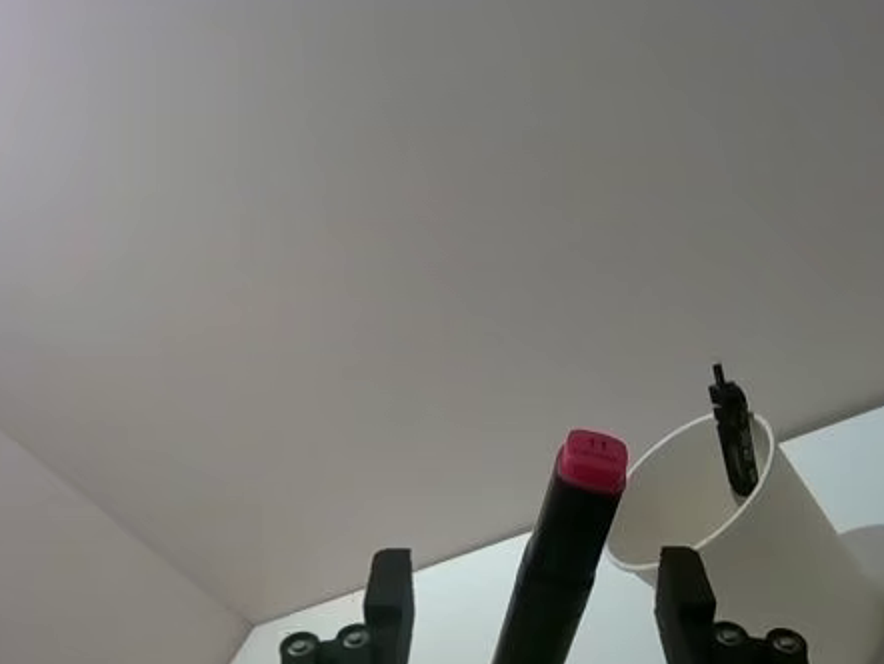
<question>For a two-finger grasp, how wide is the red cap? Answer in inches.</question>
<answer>Roughly 0.5 in</answer>
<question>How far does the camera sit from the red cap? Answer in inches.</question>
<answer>Roughly 6.0 in</answer>
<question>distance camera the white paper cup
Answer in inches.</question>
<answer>Roughly 12.1 in</answer>
